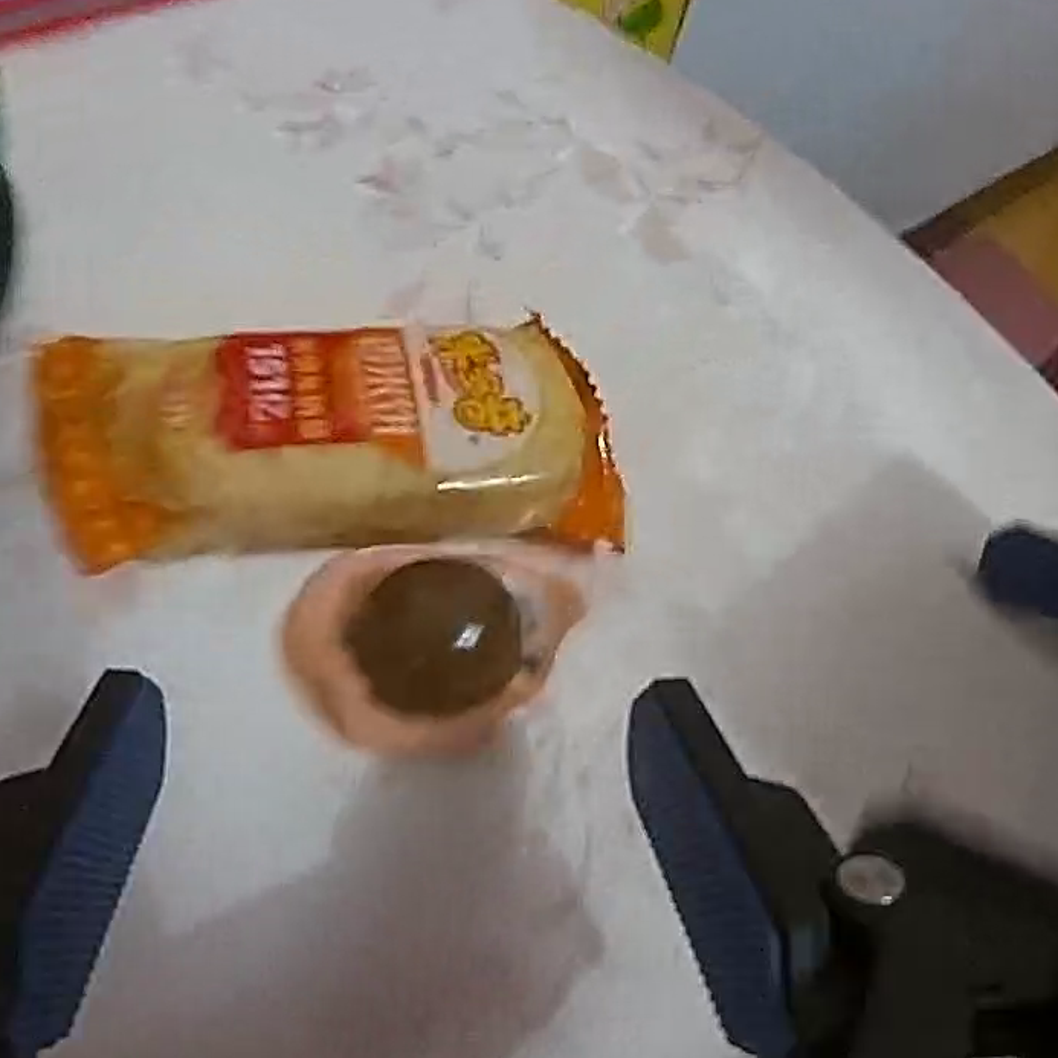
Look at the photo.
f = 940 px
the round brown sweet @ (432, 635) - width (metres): 0.026
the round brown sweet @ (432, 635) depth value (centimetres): 13.9
